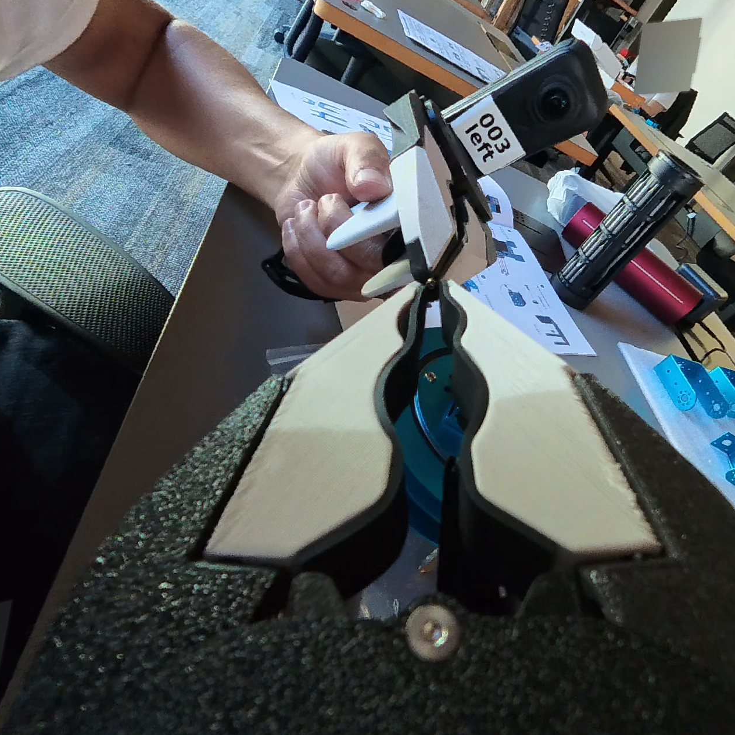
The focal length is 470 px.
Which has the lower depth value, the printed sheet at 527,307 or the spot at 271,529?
the spot at 271,529
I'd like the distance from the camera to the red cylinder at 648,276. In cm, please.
56.9 centimetres
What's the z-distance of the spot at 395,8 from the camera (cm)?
114.9 centimetres
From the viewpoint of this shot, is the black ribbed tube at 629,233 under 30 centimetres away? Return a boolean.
false
